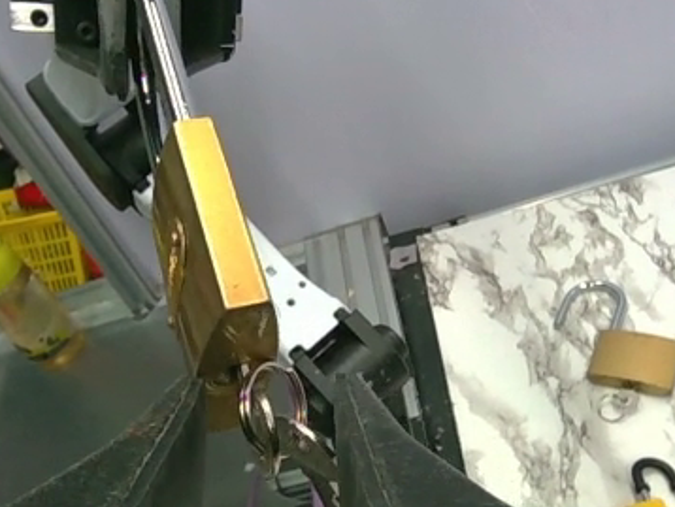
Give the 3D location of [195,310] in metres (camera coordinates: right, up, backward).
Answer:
(-0.028, -0.011, -0.141)

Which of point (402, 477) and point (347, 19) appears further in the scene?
point (347, 19)

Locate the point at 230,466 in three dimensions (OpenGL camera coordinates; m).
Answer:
(-0.100, -0.200, -0.682)

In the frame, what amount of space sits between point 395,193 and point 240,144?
0.185 metres

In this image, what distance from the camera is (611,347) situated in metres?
0.640

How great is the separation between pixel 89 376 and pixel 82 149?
34.0 cm

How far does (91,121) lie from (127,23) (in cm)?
40.8

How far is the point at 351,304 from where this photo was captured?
78.7 cm

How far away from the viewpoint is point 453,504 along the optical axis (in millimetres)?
81

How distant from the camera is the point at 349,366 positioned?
1.813 feet

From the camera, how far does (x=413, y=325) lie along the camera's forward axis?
74.9 centimetres

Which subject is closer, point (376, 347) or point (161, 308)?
point (376, 347)

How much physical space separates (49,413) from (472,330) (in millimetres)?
470

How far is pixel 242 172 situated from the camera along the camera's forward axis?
0.816 m

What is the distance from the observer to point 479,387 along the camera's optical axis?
669 millimetres

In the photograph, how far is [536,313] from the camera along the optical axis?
2.327 feet

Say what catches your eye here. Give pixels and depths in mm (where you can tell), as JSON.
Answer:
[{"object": "lock", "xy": [206, 251], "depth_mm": 133}, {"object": "key", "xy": [325, 453]}]
